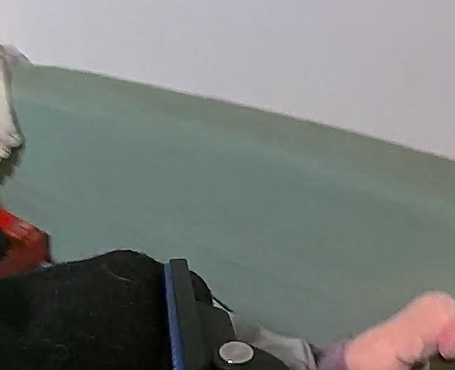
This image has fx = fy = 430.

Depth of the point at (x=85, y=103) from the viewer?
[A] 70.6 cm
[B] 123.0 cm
A
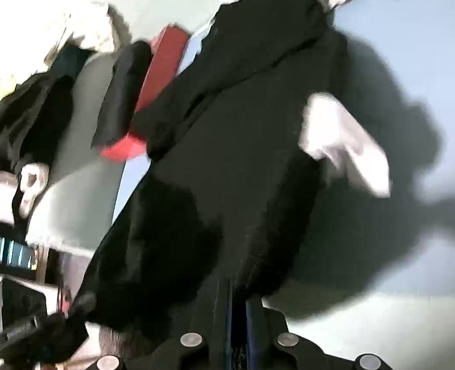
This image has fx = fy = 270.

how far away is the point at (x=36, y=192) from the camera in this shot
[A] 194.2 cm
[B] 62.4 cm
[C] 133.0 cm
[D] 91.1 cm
B
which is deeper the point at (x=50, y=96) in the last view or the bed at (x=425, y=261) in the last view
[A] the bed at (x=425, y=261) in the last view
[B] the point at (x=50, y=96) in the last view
B
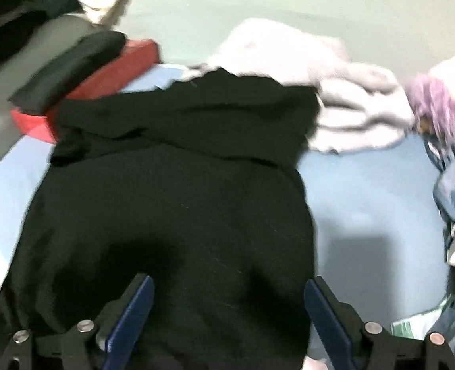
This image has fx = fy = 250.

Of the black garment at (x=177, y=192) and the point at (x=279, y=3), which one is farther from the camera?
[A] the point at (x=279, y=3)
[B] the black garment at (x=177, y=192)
A
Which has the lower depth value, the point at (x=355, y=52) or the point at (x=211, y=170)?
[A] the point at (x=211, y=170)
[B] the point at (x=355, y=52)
A
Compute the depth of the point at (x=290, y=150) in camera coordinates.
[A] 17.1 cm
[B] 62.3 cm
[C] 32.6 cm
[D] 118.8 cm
C
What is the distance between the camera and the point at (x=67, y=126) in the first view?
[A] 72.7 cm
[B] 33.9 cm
A
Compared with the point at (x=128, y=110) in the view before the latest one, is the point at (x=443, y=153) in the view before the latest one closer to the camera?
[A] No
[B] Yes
B
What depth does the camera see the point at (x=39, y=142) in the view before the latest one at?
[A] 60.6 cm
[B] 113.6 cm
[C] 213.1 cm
A
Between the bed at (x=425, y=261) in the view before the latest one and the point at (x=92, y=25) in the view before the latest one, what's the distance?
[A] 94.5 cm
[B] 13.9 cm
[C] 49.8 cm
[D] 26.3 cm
A
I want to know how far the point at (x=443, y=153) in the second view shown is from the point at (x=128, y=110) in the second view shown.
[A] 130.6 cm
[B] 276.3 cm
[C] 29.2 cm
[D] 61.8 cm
D
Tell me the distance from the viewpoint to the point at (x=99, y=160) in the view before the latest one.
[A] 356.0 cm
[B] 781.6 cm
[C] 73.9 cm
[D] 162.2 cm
C
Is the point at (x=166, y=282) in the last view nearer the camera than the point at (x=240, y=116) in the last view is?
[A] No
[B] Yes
B
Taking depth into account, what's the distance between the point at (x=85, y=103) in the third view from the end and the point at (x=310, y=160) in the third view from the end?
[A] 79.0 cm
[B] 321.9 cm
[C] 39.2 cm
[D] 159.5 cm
C
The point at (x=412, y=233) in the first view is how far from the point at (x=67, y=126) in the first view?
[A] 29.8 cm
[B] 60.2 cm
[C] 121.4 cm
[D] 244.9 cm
B
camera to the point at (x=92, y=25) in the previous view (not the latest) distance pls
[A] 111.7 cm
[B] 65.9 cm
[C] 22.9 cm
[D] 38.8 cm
B
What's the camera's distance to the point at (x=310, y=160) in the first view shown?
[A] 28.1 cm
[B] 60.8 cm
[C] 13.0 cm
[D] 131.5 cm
B
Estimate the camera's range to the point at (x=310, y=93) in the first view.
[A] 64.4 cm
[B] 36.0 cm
A
